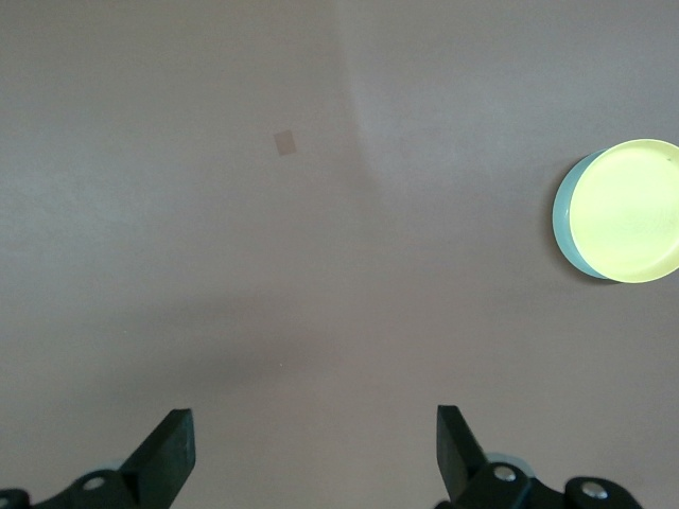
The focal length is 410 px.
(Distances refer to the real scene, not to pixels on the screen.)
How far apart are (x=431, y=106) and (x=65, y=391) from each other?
646 millimetres

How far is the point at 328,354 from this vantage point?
0.580 meters

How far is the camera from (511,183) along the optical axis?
1.820 feet

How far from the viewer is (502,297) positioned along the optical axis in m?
0.574

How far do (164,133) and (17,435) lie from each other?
1.587 ft

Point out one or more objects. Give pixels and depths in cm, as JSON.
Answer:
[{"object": "yellow plate", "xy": [627, 209], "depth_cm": 54.8}]

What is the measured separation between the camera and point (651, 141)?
1.682ft

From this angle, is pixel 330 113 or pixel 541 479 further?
pixel 541 479

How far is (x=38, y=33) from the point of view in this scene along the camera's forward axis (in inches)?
20.59

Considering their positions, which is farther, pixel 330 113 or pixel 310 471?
pixel 310 471

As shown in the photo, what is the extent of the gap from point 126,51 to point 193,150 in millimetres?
149

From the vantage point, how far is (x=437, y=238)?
1.844 ft

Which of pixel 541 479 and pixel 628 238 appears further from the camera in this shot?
pixel 541 479

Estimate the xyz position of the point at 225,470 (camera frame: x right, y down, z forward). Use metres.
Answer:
(-0.172, 0.310, 0.600)

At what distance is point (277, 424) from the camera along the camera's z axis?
1.942 ft

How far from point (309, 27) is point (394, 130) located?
0.172 m

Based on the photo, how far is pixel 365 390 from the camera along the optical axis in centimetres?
58.7

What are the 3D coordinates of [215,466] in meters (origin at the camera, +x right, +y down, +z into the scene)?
(-0.186, 0.304, 0.599)
